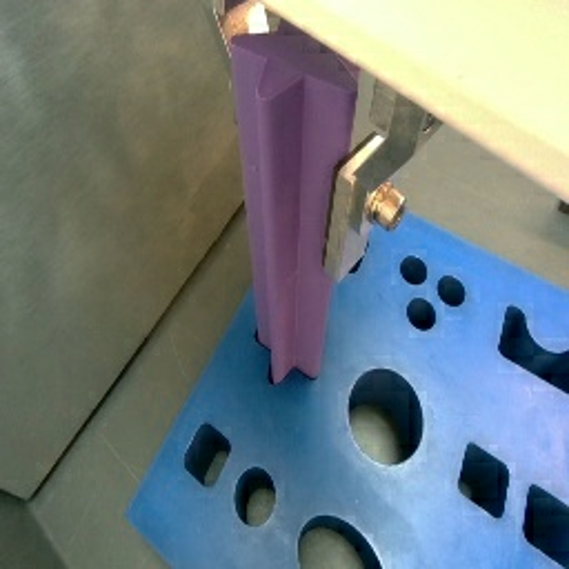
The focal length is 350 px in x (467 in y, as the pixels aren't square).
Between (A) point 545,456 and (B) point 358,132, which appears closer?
(A) point 545,456

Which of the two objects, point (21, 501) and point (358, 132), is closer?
point (21, 501)

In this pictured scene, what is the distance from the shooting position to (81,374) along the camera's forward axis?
0.252 metres

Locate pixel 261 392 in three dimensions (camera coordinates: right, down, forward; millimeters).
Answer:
(-10, 49, 215)

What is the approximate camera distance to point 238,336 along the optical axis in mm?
236

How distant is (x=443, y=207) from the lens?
32.9cm

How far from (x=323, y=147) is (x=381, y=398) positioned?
0.160 m

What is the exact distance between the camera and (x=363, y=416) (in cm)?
24.4

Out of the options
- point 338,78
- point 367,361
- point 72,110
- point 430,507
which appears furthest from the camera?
point 72,110

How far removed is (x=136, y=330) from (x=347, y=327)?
0.542 feet

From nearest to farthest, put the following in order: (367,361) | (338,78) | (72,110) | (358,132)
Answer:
(338,78) < (367,361) < (72,110) < (358,132)

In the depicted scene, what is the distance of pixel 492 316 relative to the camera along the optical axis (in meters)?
0.224

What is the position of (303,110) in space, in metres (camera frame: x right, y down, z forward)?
(0.009, -0.044, 0.116)

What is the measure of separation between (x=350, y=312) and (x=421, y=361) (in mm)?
49

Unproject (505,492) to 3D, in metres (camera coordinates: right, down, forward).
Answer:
(0.122, 0.083, 0.184)

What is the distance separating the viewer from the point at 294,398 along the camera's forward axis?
0.209 meters

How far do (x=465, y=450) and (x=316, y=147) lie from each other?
16.1cm

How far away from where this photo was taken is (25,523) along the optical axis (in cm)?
22.6

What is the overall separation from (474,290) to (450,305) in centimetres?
2.0

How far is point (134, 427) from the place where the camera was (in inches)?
10.14

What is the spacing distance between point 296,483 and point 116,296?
6.78 inches

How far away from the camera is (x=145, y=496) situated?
196mm
